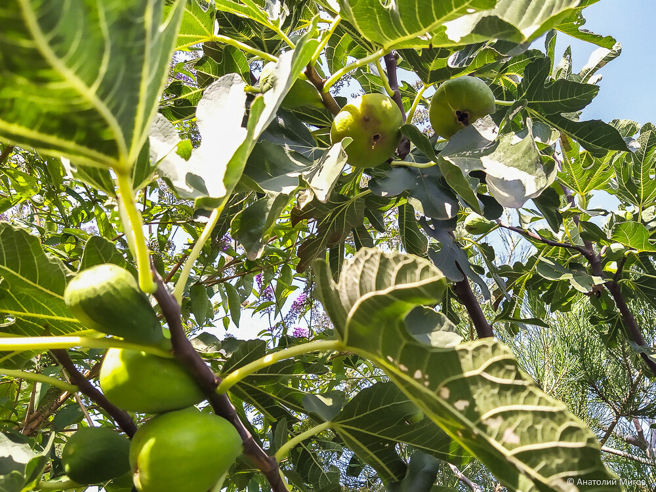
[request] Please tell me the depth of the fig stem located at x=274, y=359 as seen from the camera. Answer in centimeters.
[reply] 33.6 cm
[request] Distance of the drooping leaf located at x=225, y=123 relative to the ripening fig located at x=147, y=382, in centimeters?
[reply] 15.5 cm
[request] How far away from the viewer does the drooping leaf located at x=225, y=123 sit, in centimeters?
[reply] 38.7 cm
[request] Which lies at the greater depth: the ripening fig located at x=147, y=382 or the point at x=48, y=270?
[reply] The point at x=48, y=270
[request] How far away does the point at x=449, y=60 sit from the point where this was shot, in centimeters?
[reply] 50.1 cm
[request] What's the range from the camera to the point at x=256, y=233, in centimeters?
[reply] 46.2 cm
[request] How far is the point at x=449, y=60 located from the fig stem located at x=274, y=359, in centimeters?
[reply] 28.3 cm
